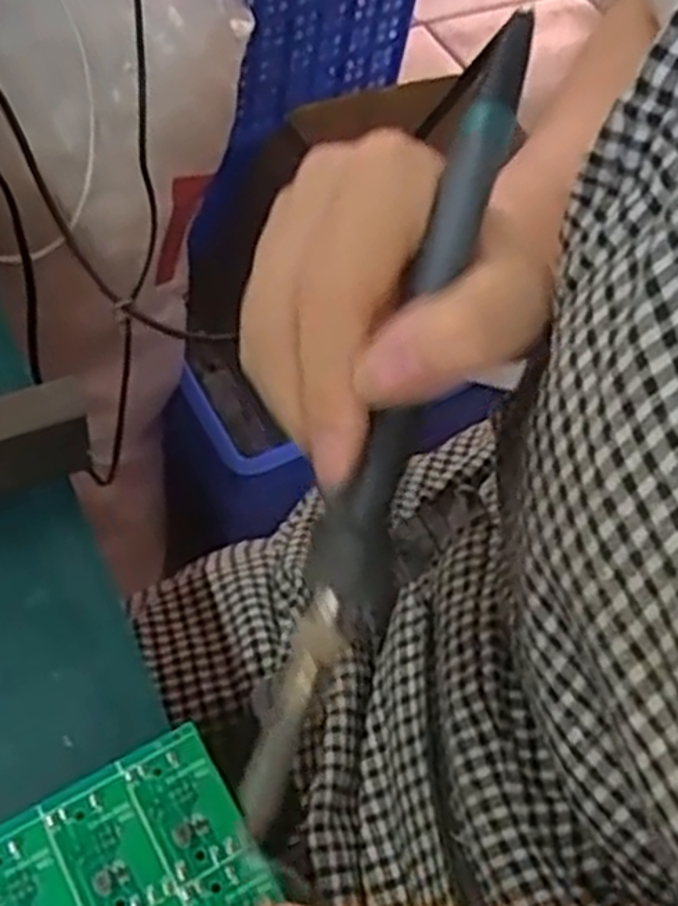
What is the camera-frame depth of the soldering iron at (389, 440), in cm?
22.8
